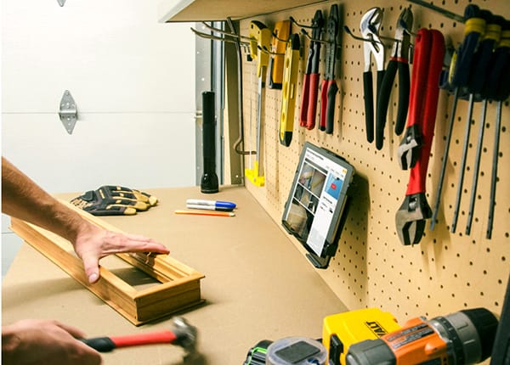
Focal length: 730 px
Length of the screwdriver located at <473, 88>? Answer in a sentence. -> The actual length of the screwdriver located at <473, 88> is close to 0.28 m.
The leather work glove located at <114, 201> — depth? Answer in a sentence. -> The photo places the leather work glove located at <114, 201> at a depth of 1.92 m.
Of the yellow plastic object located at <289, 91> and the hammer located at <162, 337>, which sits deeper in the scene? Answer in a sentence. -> Between the yellow plastic object located at <289, 91> and the hammer located at <162, 337>, the more distant from the lens is the yellow plastic object.
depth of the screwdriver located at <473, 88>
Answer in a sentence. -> The screwdriver located at <473, 88> has a depth from the camera of 0.92 m.
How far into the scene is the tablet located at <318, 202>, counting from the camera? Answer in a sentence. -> Relative to the camera, the tablet located at <318, 202> sits at a depth of 1.38 m.
